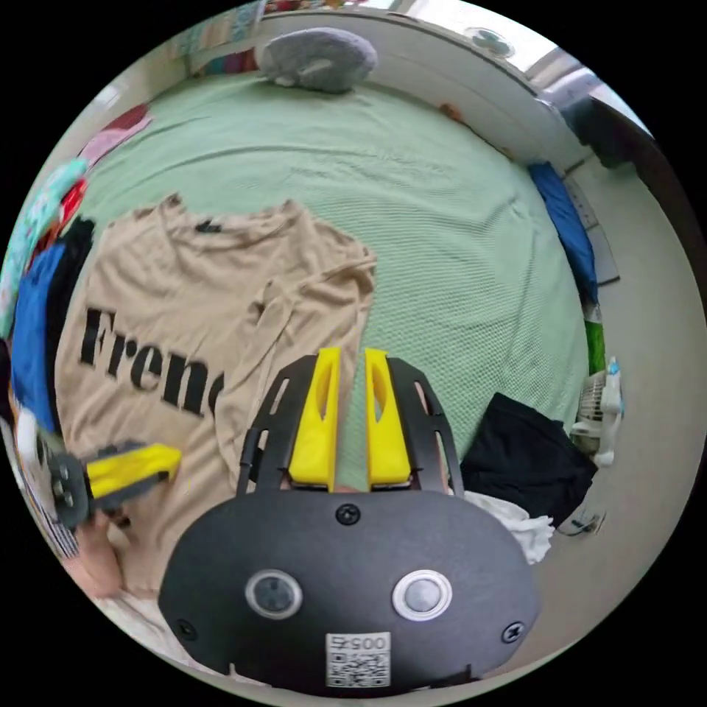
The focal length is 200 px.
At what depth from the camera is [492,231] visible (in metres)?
0.306

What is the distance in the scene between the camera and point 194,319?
18.5cm

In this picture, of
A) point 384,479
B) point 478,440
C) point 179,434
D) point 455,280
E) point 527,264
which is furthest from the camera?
point 527,264

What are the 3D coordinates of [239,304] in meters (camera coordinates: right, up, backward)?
(-0.123, 0.056, -0.197)

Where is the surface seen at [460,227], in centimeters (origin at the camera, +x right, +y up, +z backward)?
(18.1, 21.7, -28.1)

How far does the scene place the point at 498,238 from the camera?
30.8cm

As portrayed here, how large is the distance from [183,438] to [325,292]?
231 mm

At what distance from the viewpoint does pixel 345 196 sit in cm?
23.6

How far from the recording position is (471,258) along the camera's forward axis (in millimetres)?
273

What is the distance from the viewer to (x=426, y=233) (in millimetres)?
257

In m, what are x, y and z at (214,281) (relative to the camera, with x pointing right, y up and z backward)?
(-0.158, 0.084, -0.192)

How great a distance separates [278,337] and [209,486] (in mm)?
189

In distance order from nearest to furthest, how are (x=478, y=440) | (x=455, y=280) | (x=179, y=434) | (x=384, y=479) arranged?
(x=384, y=479), (x=179, y=434), (x=478, y=440), (x=455, y=280)

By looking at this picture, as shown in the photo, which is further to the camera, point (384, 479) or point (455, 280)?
point (455, 280)

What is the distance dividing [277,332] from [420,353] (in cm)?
16.0

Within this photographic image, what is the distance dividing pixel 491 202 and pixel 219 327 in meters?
0.574

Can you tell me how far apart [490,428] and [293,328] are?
0.257m

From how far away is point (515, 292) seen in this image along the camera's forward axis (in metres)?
0.292

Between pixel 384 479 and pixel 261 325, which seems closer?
pixel 384 479

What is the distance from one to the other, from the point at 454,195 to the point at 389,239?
22.2cm

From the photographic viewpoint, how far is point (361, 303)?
0.223 m

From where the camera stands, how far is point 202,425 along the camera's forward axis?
17.7 centimetres

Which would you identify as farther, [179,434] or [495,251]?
[495,251]
